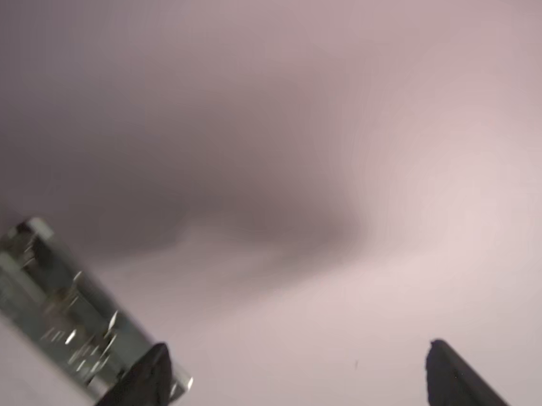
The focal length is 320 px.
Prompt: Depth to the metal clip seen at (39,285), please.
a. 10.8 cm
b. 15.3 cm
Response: b

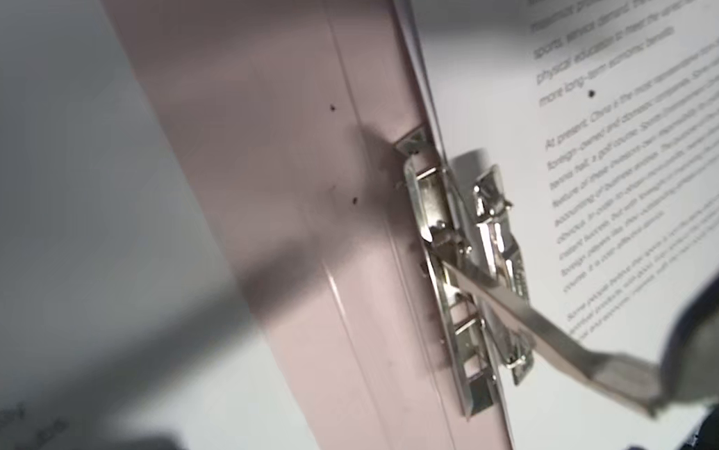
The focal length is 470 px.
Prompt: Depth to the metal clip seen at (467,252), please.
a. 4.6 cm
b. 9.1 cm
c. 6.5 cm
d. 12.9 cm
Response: d

